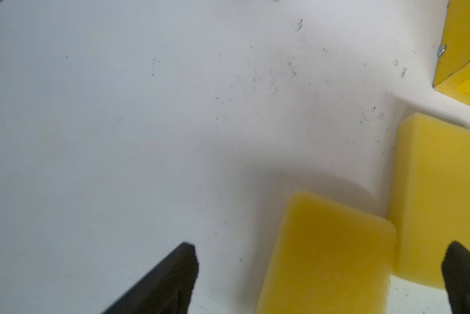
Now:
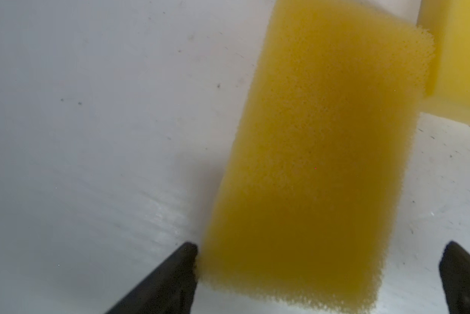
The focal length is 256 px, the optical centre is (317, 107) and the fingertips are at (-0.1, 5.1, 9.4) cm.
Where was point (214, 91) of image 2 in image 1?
[238, 264]
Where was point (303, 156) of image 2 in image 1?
out of view
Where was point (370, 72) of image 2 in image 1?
[349, 263]
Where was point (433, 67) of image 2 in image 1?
[396, 252]
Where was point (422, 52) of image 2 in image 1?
[387, 240]
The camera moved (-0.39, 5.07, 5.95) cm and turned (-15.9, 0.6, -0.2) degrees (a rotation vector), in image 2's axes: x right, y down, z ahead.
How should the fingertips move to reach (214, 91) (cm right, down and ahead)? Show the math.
Match in image 1: (238, 264)
Lens distortion: small, but non-square pixels can throw off triangulation
Depth ≈ 11.7 cm
Right of the camera = (x − centre x) × depth ÷ focal length = (214 − 317) × 11.7 ÷ 256 = -4.7 cm
Down from the camera = (y − centre y) × depth ÷ focal length = (91 − 107) × 11.7 ÷ 256 = -0.7 cm
Offset = (right, down, depth) − fingertips = (-4.7, -0.7, 11.7) − (-0.1, 5.1, 9.4) = (-4.6, -5.8, 2.3) cm
Between the fingers? no
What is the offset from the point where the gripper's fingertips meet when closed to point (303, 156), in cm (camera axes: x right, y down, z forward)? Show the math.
Match in image 1: out of view, so can't triangulate
Depth ≈ 9.1 cm
Right of the camera = (x − centre x) × depth ÷ focal length = (303 − 317) × 9.1 ÷ 256 = -0.5 cm
Down from the camera = (y − centre y) × depth ÷ focal length = (156 − 107) × 9.1 ÷ 256 = 1.7 cm
Offset = (right, down, depth) − fingertips = (-0.5, 1.7, 9.1) − (-0.1, 5.1, 9.4) = (-0.4, -3.4, -0.3) cm
Between the fingers? no
